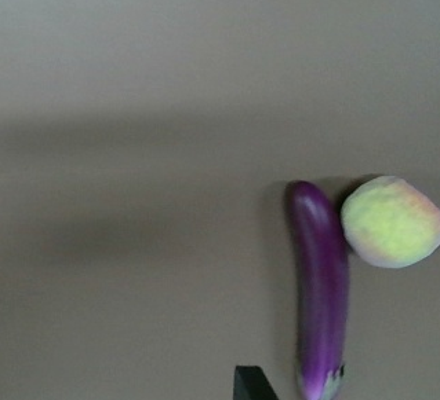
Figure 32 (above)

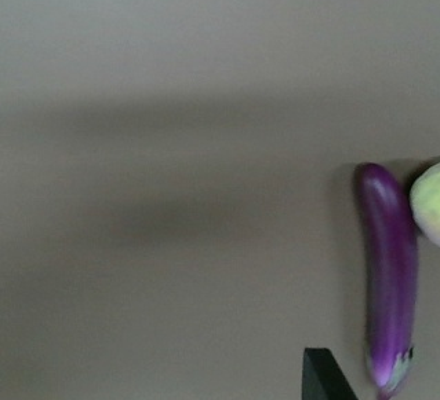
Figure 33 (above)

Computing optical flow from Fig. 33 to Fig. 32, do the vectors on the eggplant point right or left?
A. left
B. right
A
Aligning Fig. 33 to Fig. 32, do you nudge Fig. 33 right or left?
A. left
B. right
A
